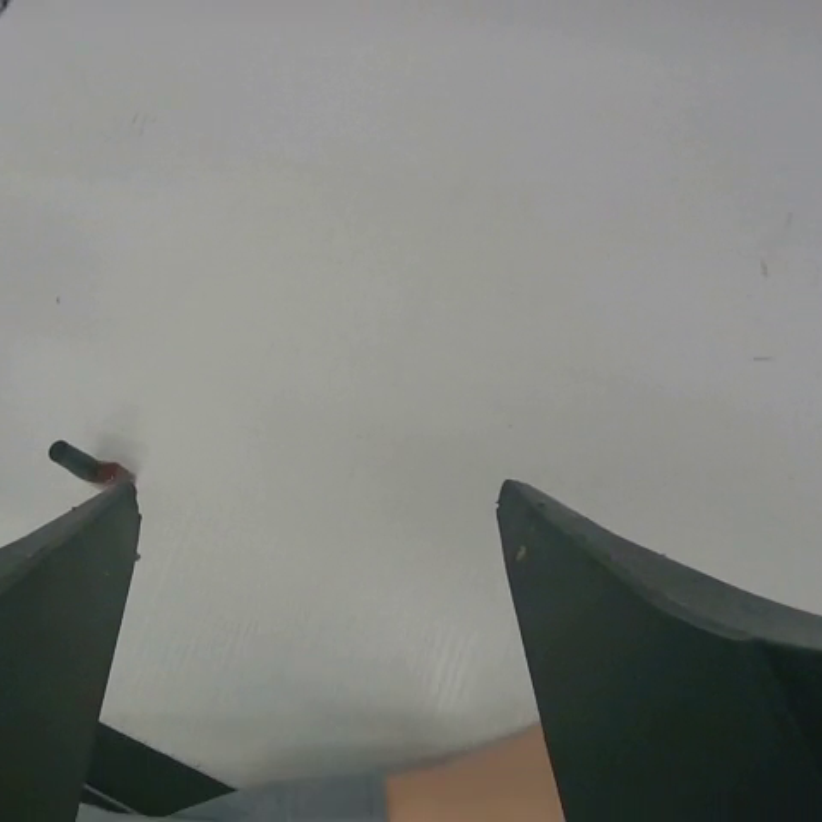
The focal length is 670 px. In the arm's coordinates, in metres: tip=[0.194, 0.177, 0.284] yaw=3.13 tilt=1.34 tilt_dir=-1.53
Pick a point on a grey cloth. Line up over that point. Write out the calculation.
Grey cloth: pixel (343, 797)
Spot straight below the gripper: (425, 647)
Gap right in the picture ≈ -0.039 m
Gap up in the picture ≈ -0.073 m
Picture right, in the arm's axes = (cos(yaw), sin(yaw)) = (cos(3.13), sin(3.13)) = (-1.000, 0.012)
Picture up, in the arm's axes = (-sin(yaw), cos(yaw)) = (-0.012, -1.000)
Move = gap right × picture right + gap up × picture up = -0.039 × (-1.000, 0.012) + (-0.073) × (-0.012, -1.000) = (0.040, 0.073) m
Target = tip + move = (0.194, 0.177) + (0.040, 0.073) = (0.234, 0.250) m
Length of the move = √(0.040² + 0.073²) = 0.083 m
Already lined up (within 0.02 m)? 0.083 ≥ 0.02, so no
